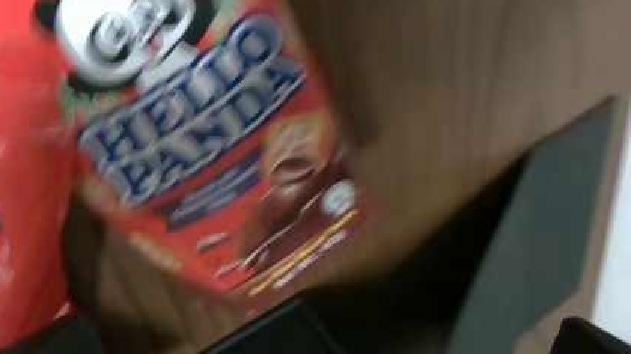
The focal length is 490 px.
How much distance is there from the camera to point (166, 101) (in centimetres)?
12.1

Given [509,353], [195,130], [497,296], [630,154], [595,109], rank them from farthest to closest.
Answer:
1. [509,353]
2. [630,154]
3. [595,109]
4. [497,296]
5. [195,130]

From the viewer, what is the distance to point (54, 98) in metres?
0.11

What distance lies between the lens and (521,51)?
0.25m

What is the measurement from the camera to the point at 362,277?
0.27m

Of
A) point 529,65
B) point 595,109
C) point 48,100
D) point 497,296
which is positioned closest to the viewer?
point 48,100

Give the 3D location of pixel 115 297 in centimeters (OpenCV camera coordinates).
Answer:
(-7.8, 4.7, 19.2)

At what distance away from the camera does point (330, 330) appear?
232mm

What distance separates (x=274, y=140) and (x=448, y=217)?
0.17m

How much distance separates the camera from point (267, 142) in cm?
14.2

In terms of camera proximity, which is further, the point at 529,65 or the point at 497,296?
the point at 497,296

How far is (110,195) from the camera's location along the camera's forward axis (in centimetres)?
12.8

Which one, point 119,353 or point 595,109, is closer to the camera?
point 119,353

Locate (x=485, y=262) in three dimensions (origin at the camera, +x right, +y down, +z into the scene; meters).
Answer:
(0.082, 0.041, 0.236)

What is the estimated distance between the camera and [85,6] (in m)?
0.10

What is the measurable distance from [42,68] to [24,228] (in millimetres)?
39

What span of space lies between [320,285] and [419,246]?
6.6 centimetres

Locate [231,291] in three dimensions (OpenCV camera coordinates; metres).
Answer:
(-0.029, 0.039, 0.169)

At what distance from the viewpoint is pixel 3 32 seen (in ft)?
0.32

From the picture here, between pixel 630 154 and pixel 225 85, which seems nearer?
pixel 225 85

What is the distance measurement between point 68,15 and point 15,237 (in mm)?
53

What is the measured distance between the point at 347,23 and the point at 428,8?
41mm
